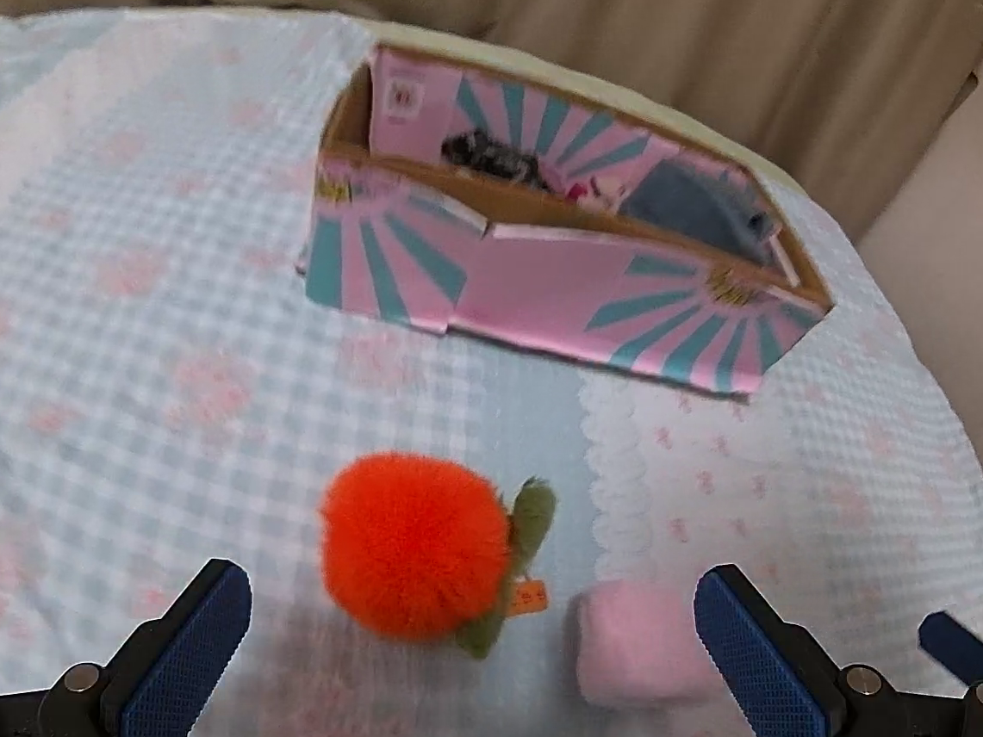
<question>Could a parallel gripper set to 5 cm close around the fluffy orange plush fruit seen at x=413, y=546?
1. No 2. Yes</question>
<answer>1. No</answer>
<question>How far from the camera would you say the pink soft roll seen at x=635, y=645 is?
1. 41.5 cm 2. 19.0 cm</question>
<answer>2. 19.0 cm</answer>
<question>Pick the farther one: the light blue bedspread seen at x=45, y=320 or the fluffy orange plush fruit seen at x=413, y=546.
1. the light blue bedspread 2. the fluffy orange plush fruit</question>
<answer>1. the light blue bedspread</answer>
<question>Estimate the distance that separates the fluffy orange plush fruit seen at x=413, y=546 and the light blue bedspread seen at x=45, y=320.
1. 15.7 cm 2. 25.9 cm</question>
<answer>2. 25.9 cm</answer>
